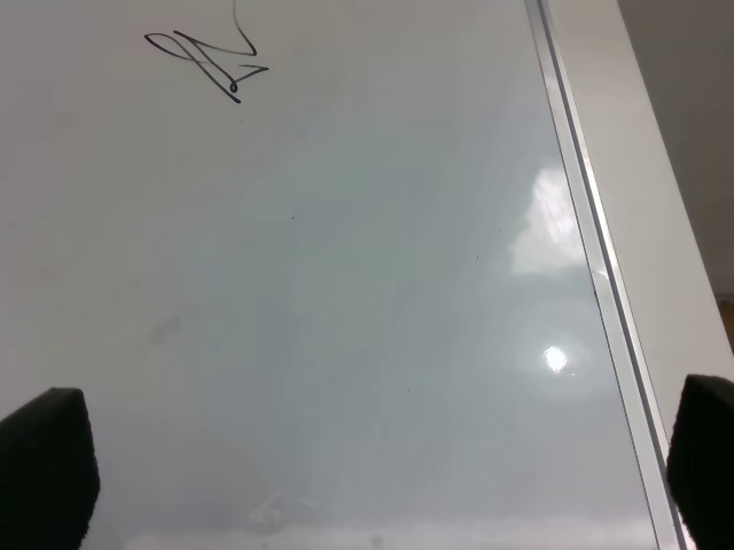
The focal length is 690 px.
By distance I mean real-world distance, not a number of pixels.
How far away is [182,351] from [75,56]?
27.0cm

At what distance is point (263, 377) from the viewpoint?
0.39m

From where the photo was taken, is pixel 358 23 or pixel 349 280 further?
pixel 358 23

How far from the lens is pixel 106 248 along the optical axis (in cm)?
42.8

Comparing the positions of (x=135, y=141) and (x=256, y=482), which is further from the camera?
(x=135, y=141)

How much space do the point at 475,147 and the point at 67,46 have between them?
12.49 inches

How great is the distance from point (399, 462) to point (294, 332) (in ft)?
0.32

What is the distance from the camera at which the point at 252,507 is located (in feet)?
1.15

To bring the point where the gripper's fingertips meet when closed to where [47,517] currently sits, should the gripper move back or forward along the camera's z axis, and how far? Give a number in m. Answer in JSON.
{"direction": "back", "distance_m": 0.026}

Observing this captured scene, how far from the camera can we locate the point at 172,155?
1.557 feet

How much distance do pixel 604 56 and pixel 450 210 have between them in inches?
9.25

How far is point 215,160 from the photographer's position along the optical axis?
475 millimetres

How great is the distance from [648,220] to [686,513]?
410 mm

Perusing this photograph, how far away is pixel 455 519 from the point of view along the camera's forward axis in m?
0.35

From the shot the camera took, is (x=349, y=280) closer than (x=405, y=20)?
Yes

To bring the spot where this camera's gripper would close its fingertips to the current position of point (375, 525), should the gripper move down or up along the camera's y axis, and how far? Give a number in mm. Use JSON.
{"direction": "down", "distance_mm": 93}

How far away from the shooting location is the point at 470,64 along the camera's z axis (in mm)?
550

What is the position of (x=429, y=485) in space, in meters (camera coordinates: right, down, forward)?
(0.034, 0.107, 0.362)

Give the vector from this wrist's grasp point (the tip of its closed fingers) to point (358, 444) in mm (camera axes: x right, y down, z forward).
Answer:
(-8, 58, 251)

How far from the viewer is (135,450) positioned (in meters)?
0.36

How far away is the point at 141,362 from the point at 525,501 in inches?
8.68

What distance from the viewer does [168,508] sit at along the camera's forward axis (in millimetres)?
345

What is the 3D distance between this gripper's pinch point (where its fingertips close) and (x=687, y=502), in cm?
4.7

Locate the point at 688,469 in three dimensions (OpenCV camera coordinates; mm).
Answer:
(50, 29, 108)

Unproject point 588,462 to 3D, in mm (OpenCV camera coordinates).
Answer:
(121, 98, 375)
